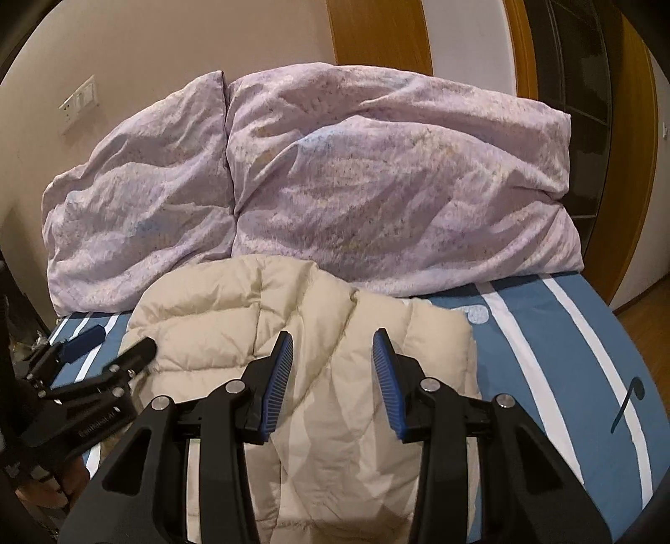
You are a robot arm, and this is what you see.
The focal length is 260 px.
Comparing how far pixel (156, 149) and pixel (387, 320) are from the camera, the nearer is pixel (387, 320).
From the viewpoint of this photo, pixel (387, 200) is 28.4 cm away.
The nearer to the camera, of pixel (198, 147) and pixel (341, 97), is pixel (341, 97).
In camera coordinates, pixel (330, 85) has a depth of 25.3 cm.
Along the camera's viewing axis, pixel (389, 171) is 26.8 cm out.
